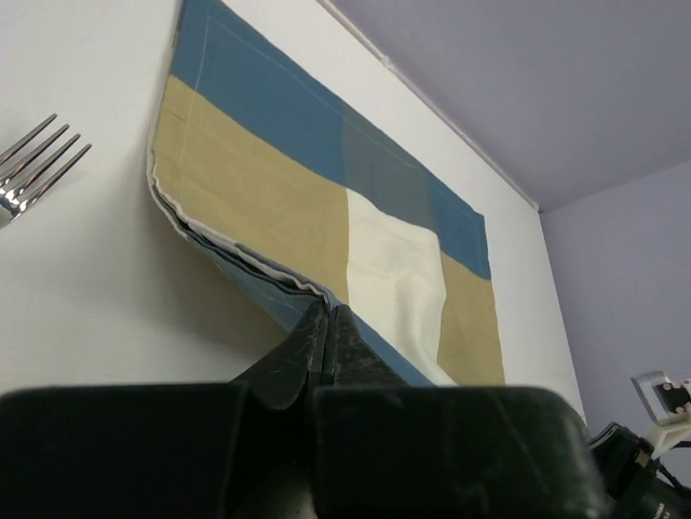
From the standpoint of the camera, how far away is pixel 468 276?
0.541 meters

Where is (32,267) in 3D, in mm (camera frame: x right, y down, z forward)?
(-149, 1, 197)

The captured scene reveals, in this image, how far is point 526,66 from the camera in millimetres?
600

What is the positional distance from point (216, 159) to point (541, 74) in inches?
20.87

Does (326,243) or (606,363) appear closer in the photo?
(326,243)

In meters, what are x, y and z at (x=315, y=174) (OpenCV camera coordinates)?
(-0.029, -0.081, 0.375)

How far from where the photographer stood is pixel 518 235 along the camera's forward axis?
742mm

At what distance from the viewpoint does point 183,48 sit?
307 mm

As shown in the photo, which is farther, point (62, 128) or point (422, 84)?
point (422, 84)

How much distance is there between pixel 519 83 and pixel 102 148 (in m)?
0.592

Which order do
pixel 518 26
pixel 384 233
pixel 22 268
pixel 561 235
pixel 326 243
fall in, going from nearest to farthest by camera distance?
pixel 22 268, pixel 326 243, pixel 384 233, pixel 518 26, pixel 561 235

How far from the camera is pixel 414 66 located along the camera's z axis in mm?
598

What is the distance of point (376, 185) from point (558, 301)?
0.609m

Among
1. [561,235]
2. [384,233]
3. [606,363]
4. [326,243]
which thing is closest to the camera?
[326,243]

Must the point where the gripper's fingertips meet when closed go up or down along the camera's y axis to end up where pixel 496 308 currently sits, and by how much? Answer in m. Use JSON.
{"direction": "down", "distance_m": 0.042}

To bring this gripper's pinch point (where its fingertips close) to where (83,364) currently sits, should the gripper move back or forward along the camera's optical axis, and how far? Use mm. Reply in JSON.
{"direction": "forward", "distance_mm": 51}

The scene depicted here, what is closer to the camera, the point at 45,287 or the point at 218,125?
the point at 45,287

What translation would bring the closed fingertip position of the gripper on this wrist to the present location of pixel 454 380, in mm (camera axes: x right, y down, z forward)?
(26, 6, -69)

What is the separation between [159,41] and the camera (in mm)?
294

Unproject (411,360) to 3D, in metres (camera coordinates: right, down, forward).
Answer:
(0.014, 0.021, 0.093)

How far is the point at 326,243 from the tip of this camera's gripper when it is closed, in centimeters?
20.8

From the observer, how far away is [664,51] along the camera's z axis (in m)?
0.579

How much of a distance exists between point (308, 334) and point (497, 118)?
68.8 centimetres

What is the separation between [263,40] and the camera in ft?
1.260

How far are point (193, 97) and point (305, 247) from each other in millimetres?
134

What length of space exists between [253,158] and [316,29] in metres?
0.226

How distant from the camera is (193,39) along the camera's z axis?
319 millimetres
